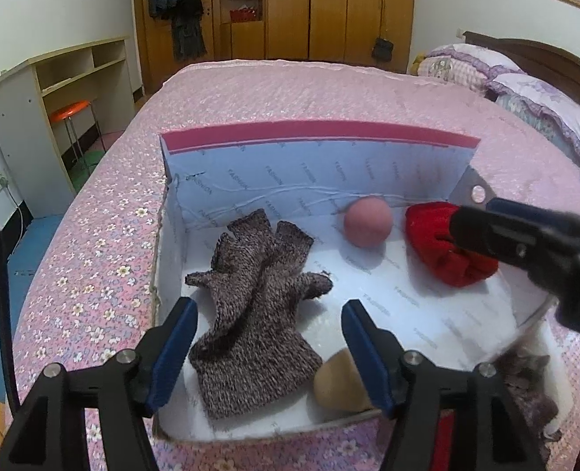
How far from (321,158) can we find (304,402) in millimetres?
161

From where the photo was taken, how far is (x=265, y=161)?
181 mm

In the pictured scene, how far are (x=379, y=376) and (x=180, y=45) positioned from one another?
127.15 inches

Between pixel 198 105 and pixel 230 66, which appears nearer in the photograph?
pixel 198 105

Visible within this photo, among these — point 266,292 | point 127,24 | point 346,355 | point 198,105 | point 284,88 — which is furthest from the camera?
point 127,24

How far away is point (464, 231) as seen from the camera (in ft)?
0.332

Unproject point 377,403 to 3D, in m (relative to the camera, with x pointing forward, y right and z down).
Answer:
(0.070, 0.028, 0.052)

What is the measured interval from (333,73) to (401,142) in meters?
0.856

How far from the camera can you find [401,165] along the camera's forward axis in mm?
211

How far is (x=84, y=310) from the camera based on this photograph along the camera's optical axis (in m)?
0.151

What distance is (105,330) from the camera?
0.143m

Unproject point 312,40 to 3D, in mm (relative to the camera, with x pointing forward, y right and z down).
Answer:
(2097, 259, -1845)

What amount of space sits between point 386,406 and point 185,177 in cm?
17.2

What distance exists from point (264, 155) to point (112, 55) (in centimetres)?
193.5

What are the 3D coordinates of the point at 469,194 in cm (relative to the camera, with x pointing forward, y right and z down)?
(23.1, 18.4, -4.1)

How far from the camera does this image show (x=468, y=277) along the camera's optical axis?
0.609 ft

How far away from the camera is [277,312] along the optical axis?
0.135 m

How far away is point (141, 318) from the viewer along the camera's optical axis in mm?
154

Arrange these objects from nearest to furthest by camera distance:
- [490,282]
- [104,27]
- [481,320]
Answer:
[481,320]
[490,282]
[104,27]

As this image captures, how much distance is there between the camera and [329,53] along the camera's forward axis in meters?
2.206

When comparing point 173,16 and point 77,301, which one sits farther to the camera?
point 173,16

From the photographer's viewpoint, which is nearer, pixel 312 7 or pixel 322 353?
pixel 322 353

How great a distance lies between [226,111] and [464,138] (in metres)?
0.405
